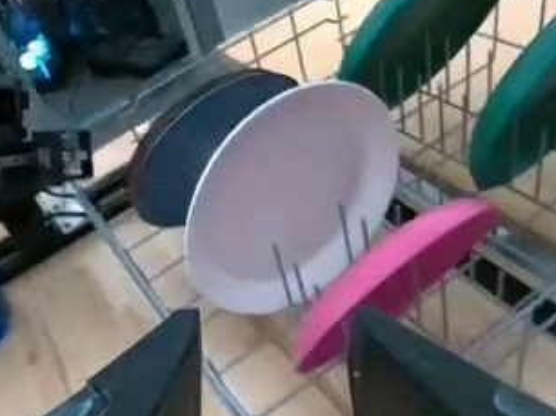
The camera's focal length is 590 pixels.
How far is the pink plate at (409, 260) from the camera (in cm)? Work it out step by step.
Real size ≈ 16.8 cm
Edge pixels: (297, 360), (477, 199)
Size in the image = sqrt((477 - 297)^2 + (360 - 199)^2) = 241 px
Depth = focal length * real size / size in the image = 590 * 16.8 / 241 = 41.1 cm
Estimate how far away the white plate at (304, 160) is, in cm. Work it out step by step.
Real size ≈ 22.7 cm
Edge pixels: (198, 289), (382, 105)
Size in the image = sqrt((382 - 198)^2 + (289 - 105)^2) = 260 px
Depth = focal length * real size / size in the image = 590 * 22.7 / 260 = 51.5 cm
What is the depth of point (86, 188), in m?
0.90
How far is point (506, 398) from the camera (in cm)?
7.0
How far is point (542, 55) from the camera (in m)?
0.47
